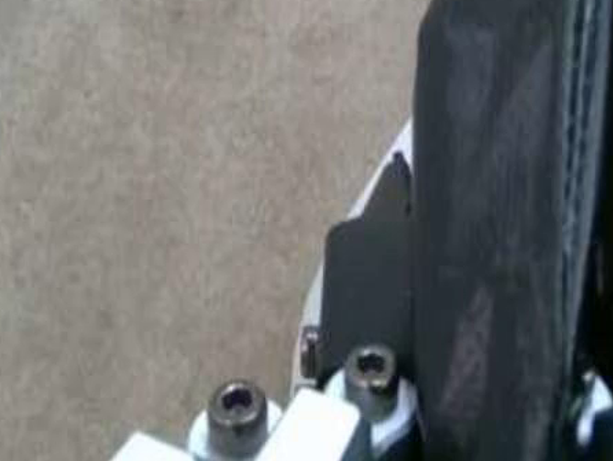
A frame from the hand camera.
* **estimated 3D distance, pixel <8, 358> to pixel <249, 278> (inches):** 6.4
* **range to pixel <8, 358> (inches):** 18.0
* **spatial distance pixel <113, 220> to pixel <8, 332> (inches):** 3.7
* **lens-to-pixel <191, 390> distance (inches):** 17.7
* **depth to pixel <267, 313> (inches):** 18.9
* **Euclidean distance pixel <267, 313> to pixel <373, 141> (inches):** 6.3
